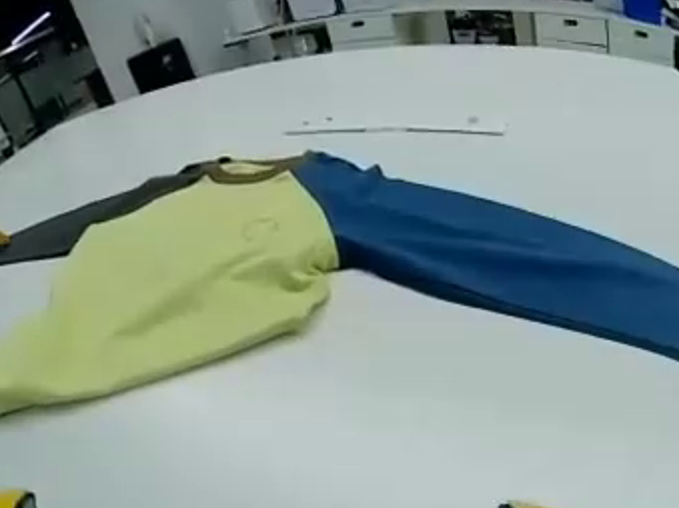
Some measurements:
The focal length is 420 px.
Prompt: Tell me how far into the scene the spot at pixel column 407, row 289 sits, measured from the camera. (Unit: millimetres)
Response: About 259 millimetres.

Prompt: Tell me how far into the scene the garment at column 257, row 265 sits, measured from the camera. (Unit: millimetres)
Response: About 289 millimetres.

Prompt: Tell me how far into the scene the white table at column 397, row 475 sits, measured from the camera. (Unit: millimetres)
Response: About 168 millimetres.

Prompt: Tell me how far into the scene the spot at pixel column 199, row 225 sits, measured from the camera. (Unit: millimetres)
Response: About 355 millimetres.

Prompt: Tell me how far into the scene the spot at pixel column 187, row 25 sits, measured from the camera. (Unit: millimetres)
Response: About 2422 millimetres.

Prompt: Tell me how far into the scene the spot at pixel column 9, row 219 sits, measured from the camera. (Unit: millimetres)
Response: About 641 millimetres.

